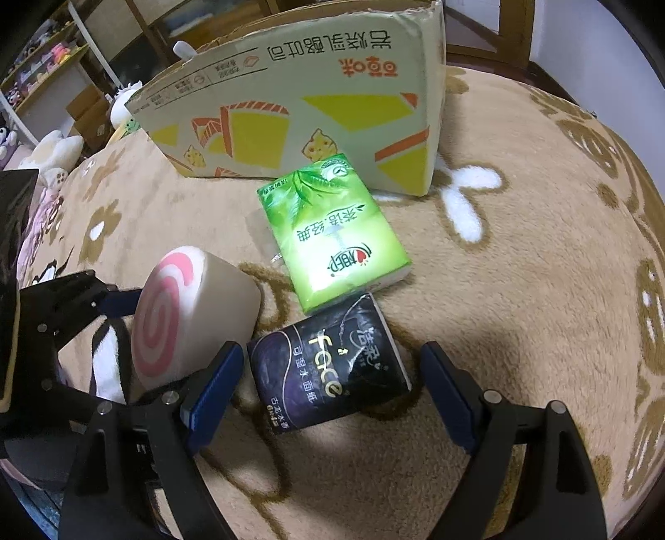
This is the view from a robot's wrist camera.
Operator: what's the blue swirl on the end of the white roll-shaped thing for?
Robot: the swirl is actually pink, and it looks like decoration.
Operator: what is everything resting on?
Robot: a fuzzy tan blanket with brown and white patterns
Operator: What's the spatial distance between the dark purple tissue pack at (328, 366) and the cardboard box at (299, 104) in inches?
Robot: About 4.9 in apart.
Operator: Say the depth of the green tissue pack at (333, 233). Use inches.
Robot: 4.4 in, roughly.
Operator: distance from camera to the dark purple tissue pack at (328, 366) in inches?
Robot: That's 3.9 in.
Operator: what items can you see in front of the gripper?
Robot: two tissue packs, a printed cardboard box and a white roll-shaped object with a swirl
